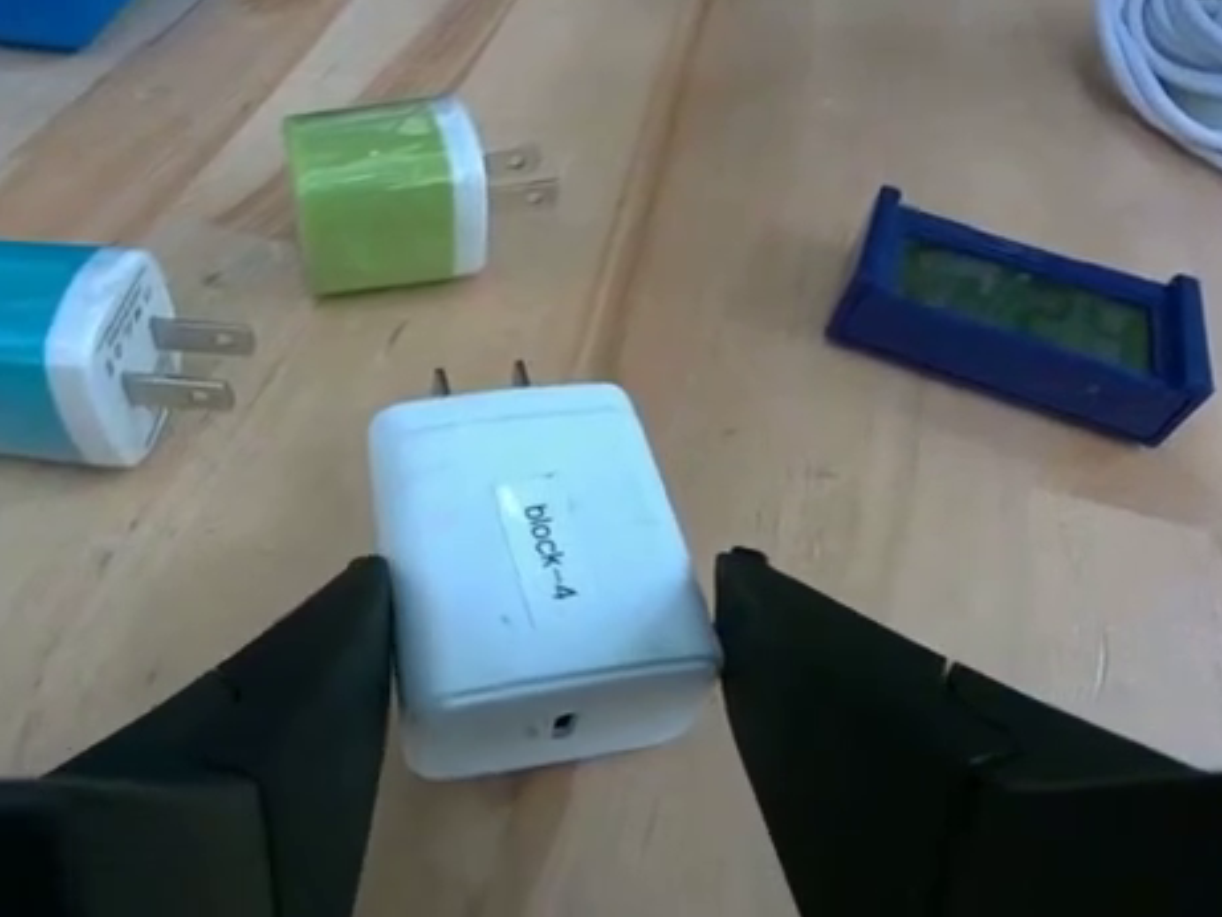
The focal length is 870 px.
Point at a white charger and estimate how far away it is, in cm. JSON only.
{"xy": [536, 581], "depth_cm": 10.3}
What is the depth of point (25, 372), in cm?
12.3
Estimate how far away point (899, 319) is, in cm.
16.1
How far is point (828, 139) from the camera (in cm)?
21.7
